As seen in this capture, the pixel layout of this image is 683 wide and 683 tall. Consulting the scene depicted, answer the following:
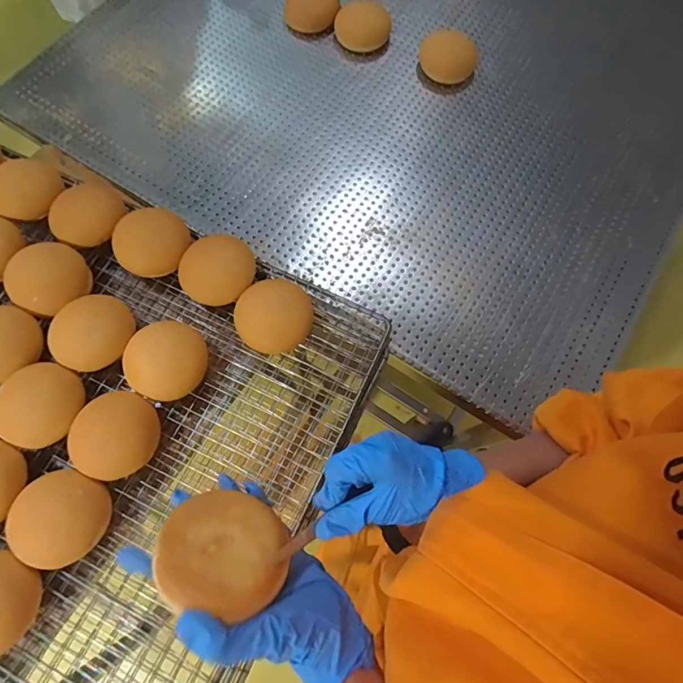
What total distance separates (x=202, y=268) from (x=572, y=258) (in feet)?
1.738

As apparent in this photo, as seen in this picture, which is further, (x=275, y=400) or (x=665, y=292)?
(x=665, y=292)

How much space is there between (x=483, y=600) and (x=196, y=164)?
697 mm

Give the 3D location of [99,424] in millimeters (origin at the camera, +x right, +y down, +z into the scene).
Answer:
(-280, 96, 496)

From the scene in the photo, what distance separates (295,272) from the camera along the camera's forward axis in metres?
0.624

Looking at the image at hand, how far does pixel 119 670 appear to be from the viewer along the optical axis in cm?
45.3

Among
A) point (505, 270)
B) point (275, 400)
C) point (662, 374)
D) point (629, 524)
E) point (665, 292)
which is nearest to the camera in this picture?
point (629, 524)

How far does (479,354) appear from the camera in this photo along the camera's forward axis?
588 mm

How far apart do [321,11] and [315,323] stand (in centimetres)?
62.2

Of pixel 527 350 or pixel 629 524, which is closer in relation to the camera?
pixel 629 524

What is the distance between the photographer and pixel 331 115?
2.462 feet

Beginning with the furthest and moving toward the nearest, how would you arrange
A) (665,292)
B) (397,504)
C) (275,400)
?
(665,292), (275,400), (397,504)

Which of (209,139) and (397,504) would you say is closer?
(397,504)

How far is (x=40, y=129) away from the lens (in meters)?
0.698

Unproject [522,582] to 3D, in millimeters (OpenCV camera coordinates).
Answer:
(87, 116, 206)

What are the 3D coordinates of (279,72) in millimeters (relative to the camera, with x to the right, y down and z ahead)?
(-113, -489, 781)

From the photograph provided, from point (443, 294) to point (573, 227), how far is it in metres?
0.239

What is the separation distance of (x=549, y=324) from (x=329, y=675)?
49.6 cm

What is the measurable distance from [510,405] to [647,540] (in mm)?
339

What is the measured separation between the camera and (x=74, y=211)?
0.577 meters

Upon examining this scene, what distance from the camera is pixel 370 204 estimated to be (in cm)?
68.3

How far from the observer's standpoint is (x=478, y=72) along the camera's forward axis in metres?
0.785

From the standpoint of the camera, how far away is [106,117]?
0.718 metres
